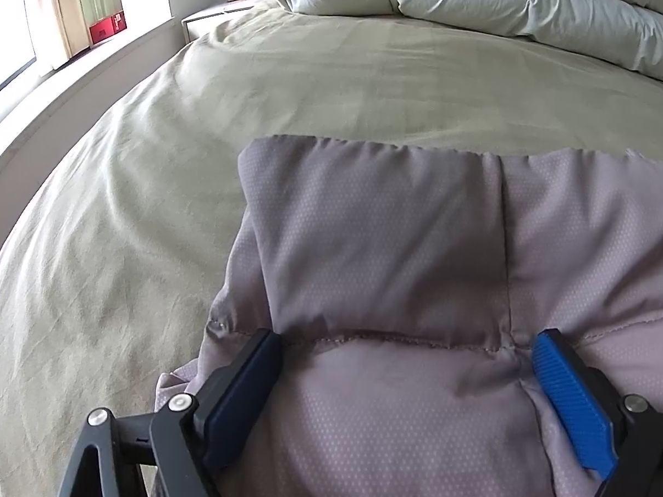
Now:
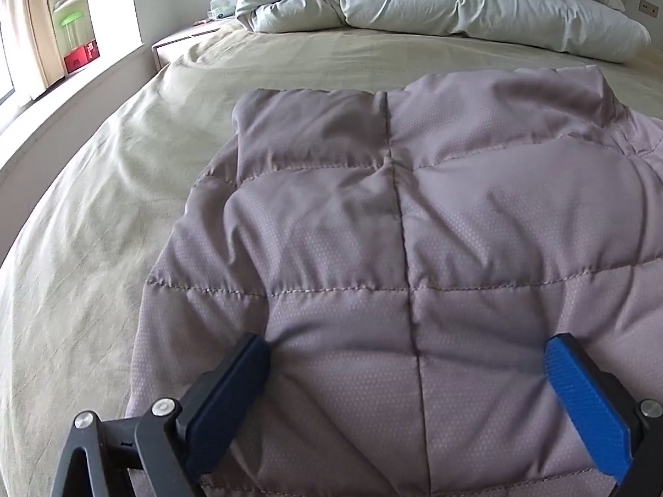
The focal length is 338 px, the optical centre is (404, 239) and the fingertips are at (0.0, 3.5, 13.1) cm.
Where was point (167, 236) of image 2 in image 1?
[164, 318]
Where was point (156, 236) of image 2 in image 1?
[147, 311]
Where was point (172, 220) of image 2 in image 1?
[168, 289]
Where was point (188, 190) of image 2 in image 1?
[188, 246]
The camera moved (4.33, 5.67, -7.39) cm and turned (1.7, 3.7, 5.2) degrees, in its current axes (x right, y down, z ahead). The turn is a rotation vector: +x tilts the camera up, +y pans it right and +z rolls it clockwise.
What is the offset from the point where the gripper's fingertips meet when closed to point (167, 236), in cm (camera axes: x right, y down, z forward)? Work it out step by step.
Same point in image 1: (164, 318)
Lens distortion: too large to triangulate
Depth by eye ≈ 19.5 cm
Right of the camera ≈ -16.6 cm
Down from the camera ≈ -0.2 cm
From the fingertips = (right, down, depth) - fingertips = (-16.6, -0.2, 19.5) - (0.0, 3.5, 13.1) = (-16.6, -3.7, 6.4) cm
Between the fingers? no
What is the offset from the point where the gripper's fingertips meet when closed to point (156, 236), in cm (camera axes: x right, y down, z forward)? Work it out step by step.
Same point in image 1: (147, 311)
Lens distortion: too large to triangulate
Depth by eye ≈ 19.4 cm
Right of the camera ≈ -17.8 cm
Down from the camera ≈ -0.2 cm
From the fingertips = (right, down, depth) - fingertips = (-17.8, -0.2, 19.4) - (0.0, 3.5, 13.1) = (-17.8, -3.7, 6.3) cm
Between the fingers? no
